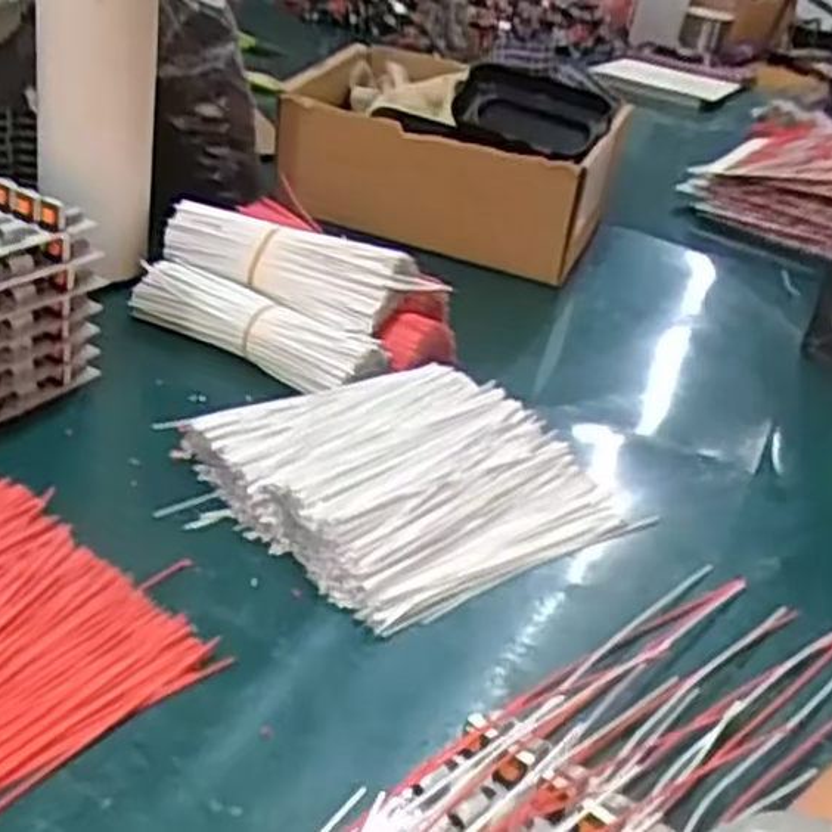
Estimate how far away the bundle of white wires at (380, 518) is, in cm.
47.0
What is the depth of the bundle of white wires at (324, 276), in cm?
58.4
